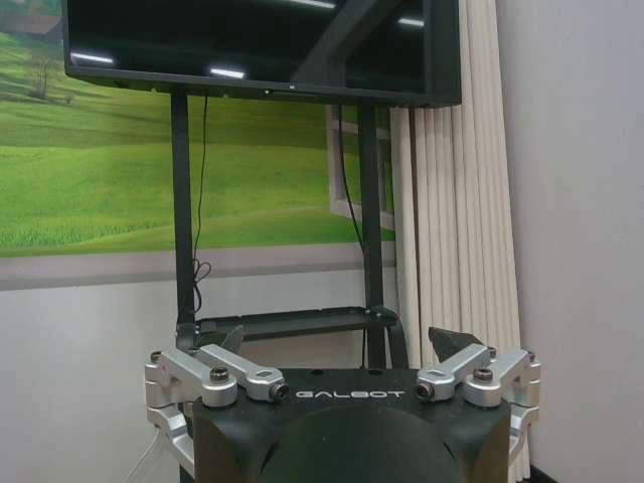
**Question:** Report the depth value at point (250, 292). Use m. Round it. Tell me briefly.
**Answer:** Approximately 1.15 m.

**Question:** What is the distance between point (148, 237) and point (249, 224), measured point to point in m? Round it. Tell me briefly.
**Answer:** Just about 0.28 m.

**Question:** What's the camera depth reading for point (249, 224) in m? Round it. Tell me briefly.
**Answer:** Depth: 1.14 m.

**Question:** If I'm looking through this camera, how far away is point (576, 56) in m? Round it. Answer in a sentence.
**Answer:** It's about 1.00 m away.

**Question:** From the camera, how far is point (596, 462) in m? Round it. Answer in a sentence.
**Answer:** It's 1.02 m away.

**Question:** Pick the farther one: point (413, 357) or point (175, 164). Answer in a sentence.
**Answer:** It's point (413, 357).

**Question:** Find the depth of point (148, 237). Use m. Round it. Answer in a sentence.
**Answer:** Point (148, 237) sits about 1.07 m away.

